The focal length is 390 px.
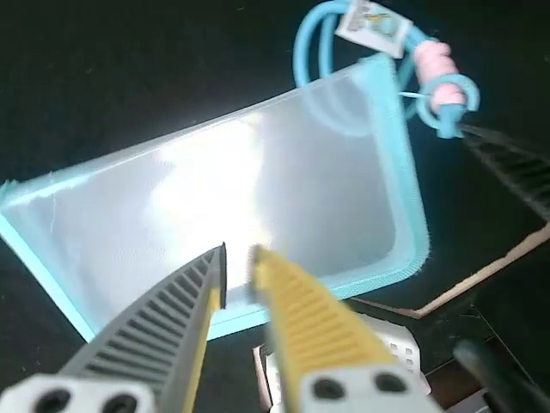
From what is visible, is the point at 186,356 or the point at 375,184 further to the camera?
the point at 375,184

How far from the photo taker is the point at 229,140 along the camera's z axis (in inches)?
8.77

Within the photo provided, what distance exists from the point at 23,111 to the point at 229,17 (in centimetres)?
12.7

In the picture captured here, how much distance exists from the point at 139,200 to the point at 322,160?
0.11m

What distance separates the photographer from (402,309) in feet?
0.89

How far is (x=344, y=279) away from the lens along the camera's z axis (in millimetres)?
252

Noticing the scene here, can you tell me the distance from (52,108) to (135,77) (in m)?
0.05

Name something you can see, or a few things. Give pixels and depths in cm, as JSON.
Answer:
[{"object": "pink bead", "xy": [434, 60], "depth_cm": 19.6}]

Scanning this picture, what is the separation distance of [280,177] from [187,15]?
99 millimetres

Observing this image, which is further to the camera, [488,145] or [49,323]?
[49,323]

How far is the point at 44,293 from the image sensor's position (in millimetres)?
270

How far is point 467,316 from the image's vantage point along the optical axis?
0.27m

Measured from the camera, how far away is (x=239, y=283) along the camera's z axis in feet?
0.84

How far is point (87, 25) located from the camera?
204 mm

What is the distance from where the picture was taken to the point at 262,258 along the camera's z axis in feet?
0.44

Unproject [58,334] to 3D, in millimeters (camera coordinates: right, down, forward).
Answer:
(-148, 95, 282)

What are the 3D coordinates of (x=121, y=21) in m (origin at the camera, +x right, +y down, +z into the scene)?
(-0.075, -0.093, 0.203)

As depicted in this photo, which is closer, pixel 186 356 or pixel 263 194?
pixel 186 356
